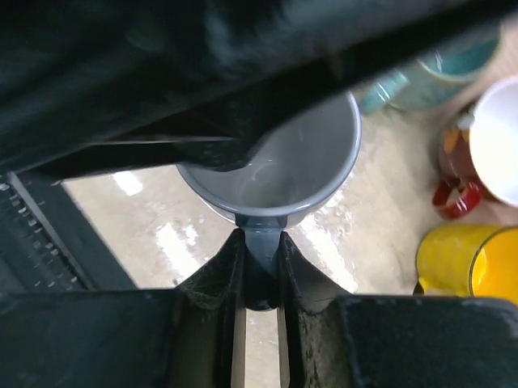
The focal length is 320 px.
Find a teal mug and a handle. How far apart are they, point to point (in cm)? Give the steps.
Teal mug: at (438, 76), depth ≈ 25.2 cm
Handle: at (470, 191), depth ≈ 26.8 cm
Offset across the image ≈ 9.9 cm
Depth offset = 26.8 − 25.2 = 1.6 cm
Total distance = √(offset across the image² + depth offset²) = √(9.9² + 1.6²) = 10.0 cm
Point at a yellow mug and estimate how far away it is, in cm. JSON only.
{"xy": [464, 260], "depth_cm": 26.3}
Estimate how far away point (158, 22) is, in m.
0.034
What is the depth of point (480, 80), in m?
0.348
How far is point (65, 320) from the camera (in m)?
0.032
